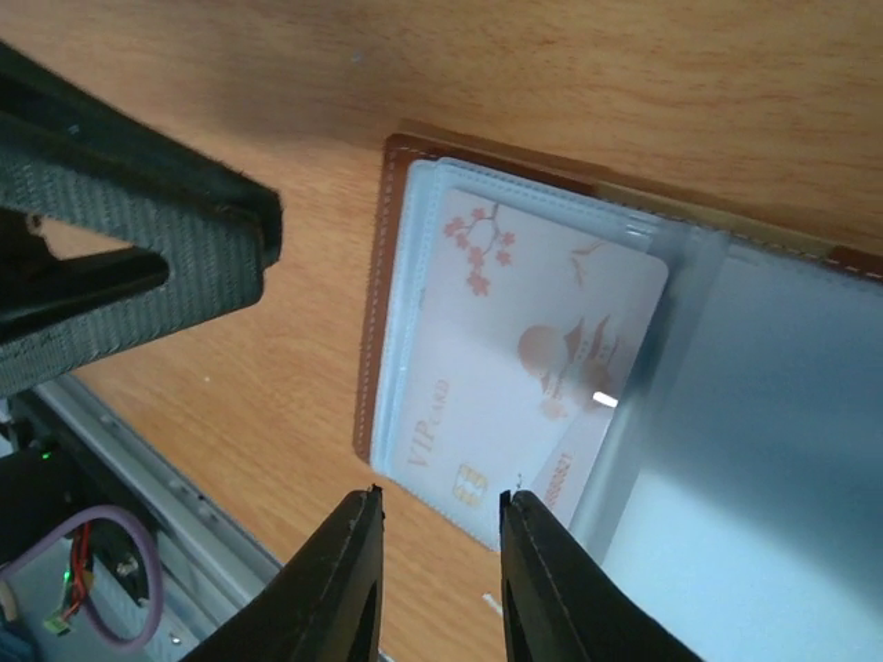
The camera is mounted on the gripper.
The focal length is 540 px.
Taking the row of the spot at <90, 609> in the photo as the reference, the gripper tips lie above it.
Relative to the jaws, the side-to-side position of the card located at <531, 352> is 2.0 cm right.
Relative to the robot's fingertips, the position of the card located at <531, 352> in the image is higher.
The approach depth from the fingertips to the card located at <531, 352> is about 3.7 cm.
